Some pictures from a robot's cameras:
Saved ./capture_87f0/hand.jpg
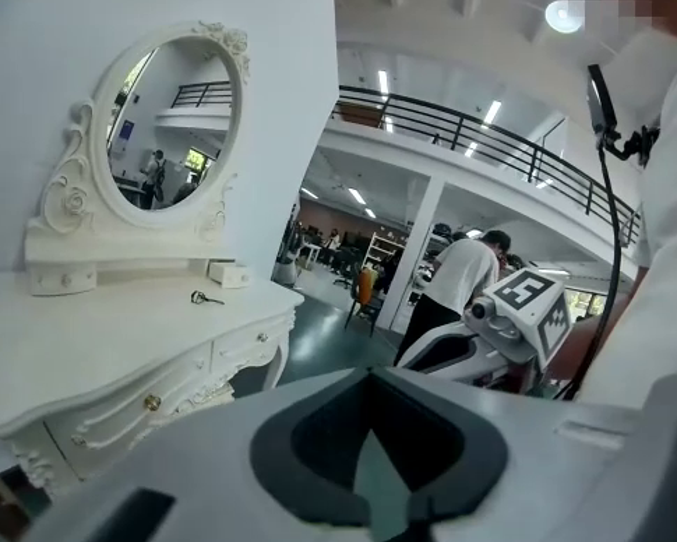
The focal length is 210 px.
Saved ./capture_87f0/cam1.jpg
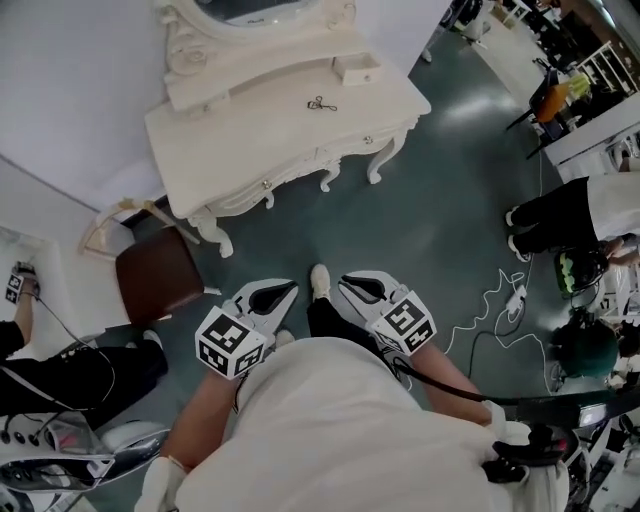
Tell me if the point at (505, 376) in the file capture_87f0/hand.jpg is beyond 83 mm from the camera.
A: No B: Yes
B

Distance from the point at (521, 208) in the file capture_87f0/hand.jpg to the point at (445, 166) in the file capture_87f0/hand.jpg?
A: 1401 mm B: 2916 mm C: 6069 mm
A

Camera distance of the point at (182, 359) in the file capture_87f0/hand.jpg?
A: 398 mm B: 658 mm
A

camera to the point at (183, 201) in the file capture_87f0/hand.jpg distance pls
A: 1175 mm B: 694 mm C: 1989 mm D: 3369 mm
B

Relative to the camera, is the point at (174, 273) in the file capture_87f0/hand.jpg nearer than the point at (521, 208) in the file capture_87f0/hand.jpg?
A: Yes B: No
A

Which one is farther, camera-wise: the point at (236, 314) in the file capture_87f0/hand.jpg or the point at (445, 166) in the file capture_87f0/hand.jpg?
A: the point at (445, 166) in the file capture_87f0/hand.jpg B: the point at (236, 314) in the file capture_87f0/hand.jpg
A

